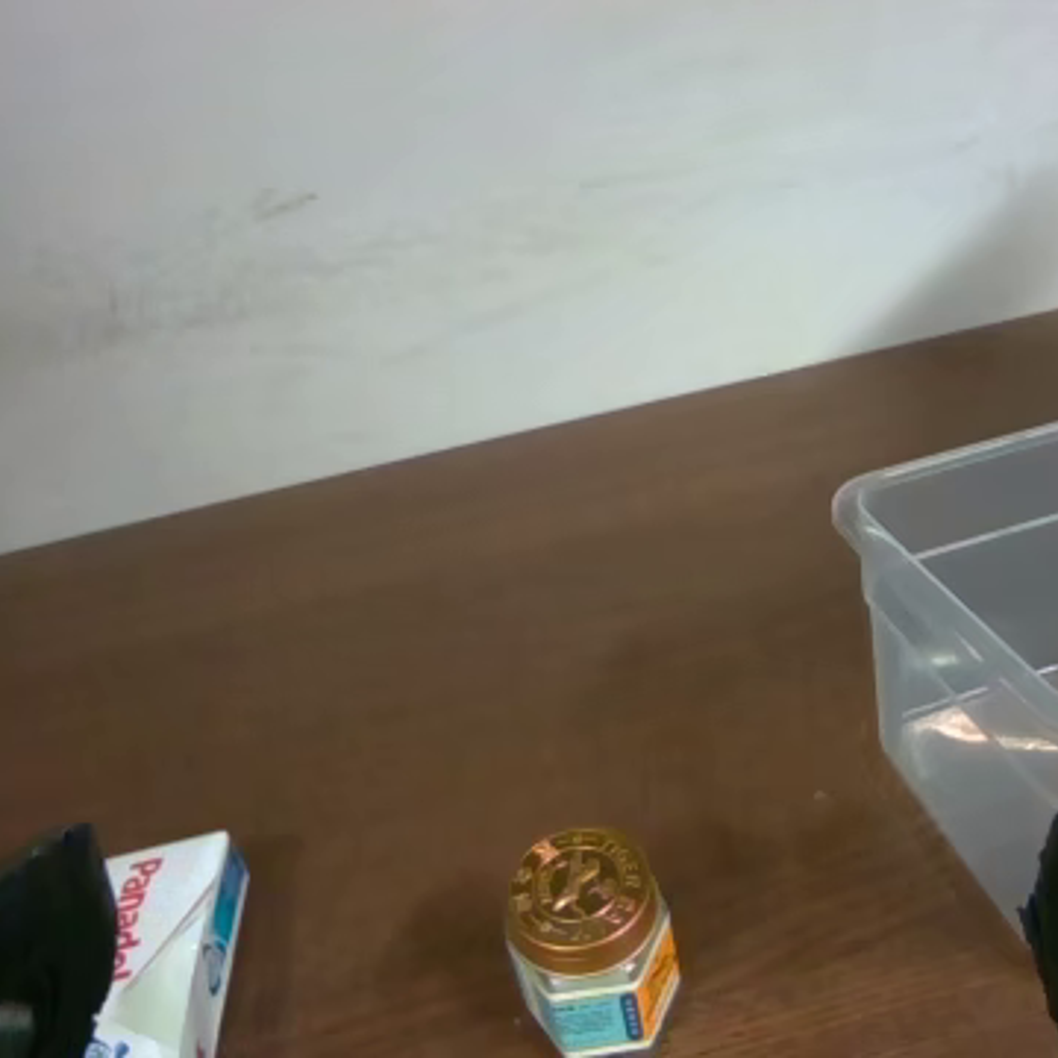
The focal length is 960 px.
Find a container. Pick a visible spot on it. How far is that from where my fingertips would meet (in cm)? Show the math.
Where the fingertips would meet: at (574, 869), depth ≈ 9.5 cm
Container: at (589, 915), depth ≈ 23.6 cm
Forward = object depth - fingertip depth = 23.6 - 9.5 = 14.1 cm
Right of the fingertips ≈ 0.2 cm
Down from the fingertips ≈ 6.1 cm
Total distance = √(forward² + right² + down²) = √(14.1² + 0.2² + 6.1²) = 15.4 cm
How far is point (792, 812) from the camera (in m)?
0.32
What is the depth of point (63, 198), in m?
0.53
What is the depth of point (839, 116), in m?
0.58
